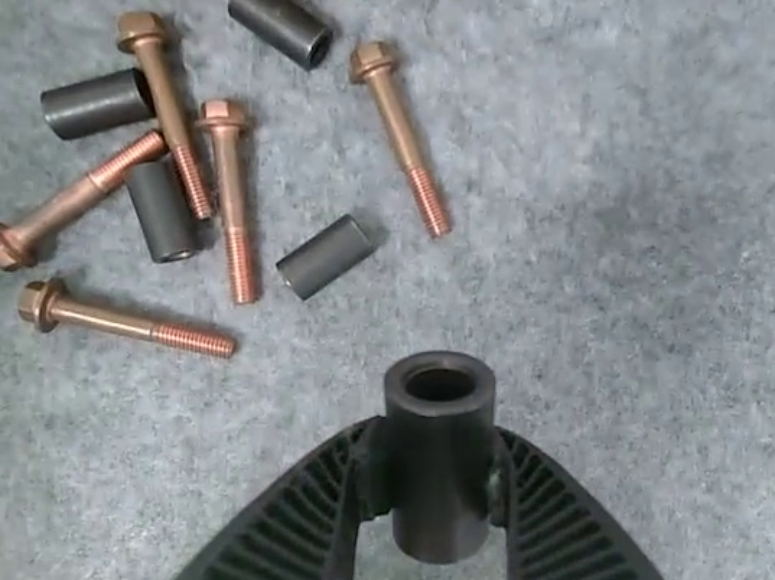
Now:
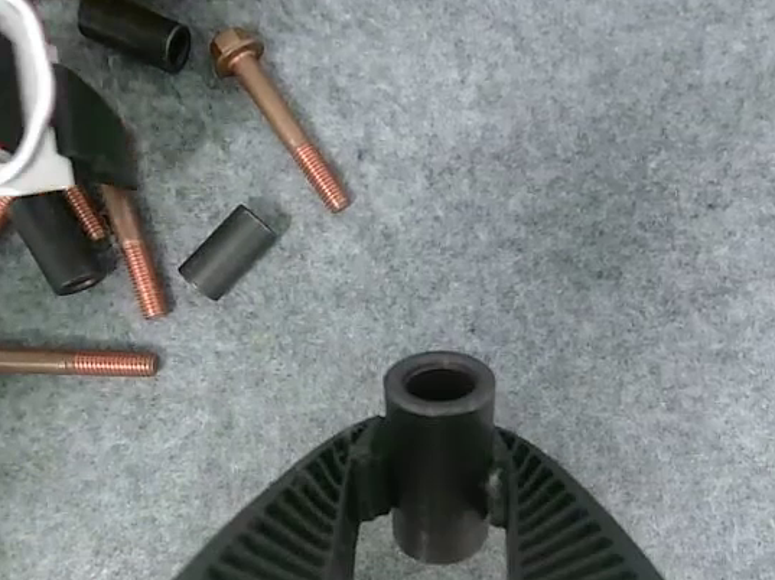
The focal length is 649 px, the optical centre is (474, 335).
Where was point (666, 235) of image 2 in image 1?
[742, 324]
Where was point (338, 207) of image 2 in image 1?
[438, 232]
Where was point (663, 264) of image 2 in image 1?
[733, 351]
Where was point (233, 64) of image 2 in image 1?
[368, 76]
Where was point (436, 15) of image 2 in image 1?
[571, 64]
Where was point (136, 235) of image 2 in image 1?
[241, 222]
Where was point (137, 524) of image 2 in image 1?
[184, 495]
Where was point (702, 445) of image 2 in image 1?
[731, 530]
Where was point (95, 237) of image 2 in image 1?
[201, 216]
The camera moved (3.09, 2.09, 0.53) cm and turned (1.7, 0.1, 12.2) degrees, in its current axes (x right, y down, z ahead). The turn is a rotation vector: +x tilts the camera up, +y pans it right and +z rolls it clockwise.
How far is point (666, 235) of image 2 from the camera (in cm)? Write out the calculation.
Same point in image 1: (742, 324)
Lens distortion: small
With the camera's turn undone = (742, 324) rotated by (-1.7, -0.1, -12.2) degrees = (734, 287)
Disparity in x = 734 − 666 = 68 px
Pixels from centre = 734 − 474 = 260 px
Depth = (focal length × move right − pixels from centre × move ahead) / disparity = (649 × 3.09 − 260 × 0.53) / 68 = (2005.41 − 137.8) / 68 = 1867.61 / 68 = 27.5 cm
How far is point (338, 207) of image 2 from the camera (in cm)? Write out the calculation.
Same point in image 1: (438, 232)
Lens distortion: small
With the camera's turn undone = (438, 232) rotated by (-1.7, -0.1, -12.2) degrees = (418, 261)
Disparity in x = 418 − 338 = 80 px
Pixels from centre = 418 − 474 = -56 px
Depth = (focal length × move right − pixels from centre × move ahead) / disparity = (649 × 3.09 − (-56) × 0.53) / 80 = (2005.41 − (-29.68)) / 80 = 2035.09 / 80 = 25.4 cm
